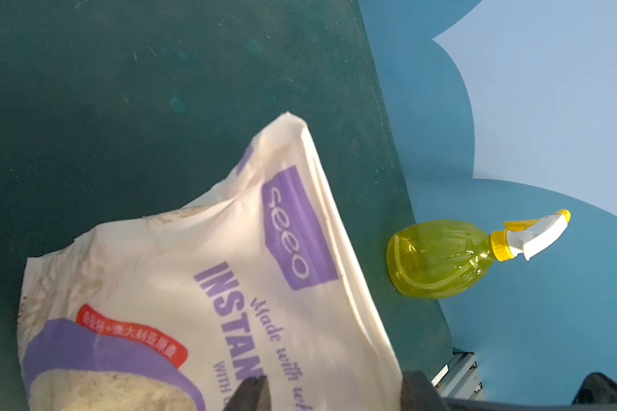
Moving straight along its axis, the tool tip reaches the level of the bag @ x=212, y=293 after 3.1 centimetres.
Seen from the wrist camera, the bag is offset from the fingertips by 4.3 centimetres left.
